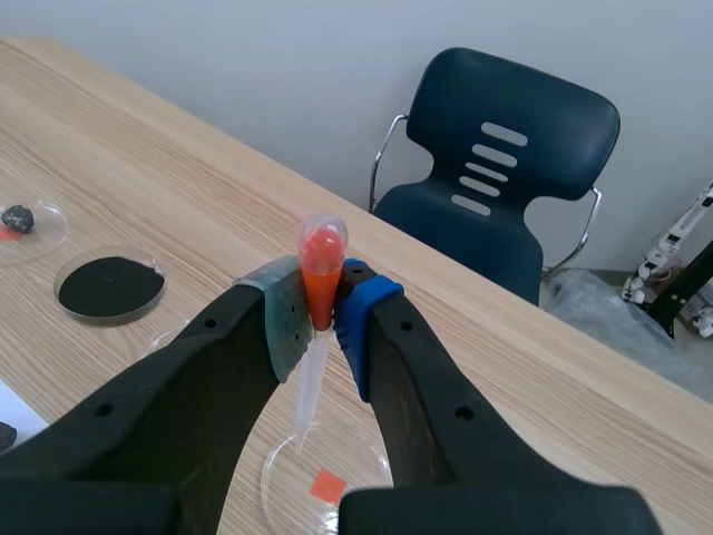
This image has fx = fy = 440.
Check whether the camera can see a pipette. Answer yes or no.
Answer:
Yes.
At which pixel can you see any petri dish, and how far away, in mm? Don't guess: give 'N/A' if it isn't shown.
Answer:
(323, 484), 308 millimeters
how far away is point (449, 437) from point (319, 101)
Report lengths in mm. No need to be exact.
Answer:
1086 millimeters.
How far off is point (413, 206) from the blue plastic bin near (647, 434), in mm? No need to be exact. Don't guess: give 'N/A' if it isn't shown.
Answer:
N/A
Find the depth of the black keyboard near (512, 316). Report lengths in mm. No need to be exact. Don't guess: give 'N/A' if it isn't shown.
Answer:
N/A
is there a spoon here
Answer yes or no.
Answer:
No.
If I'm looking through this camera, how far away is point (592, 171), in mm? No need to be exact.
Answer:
902 millimeters.
